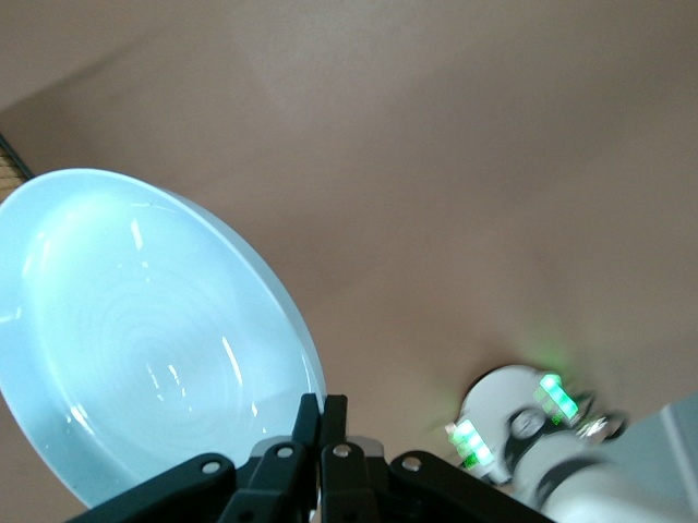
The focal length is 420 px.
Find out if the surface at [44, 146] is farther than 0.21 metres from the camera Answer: Yes
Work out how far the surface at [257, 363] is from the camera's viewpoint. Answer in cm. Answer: 17.1 centimetres
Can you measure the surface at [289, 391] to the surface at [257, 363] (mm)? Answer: 17 millimetres
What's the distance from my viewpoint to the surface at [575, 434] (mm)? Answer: 556 millimetres
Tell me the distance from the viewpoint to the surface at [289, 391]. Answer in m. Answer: 0.167 metres
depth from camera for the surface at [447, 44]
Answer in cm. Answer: 51.4 centimetres
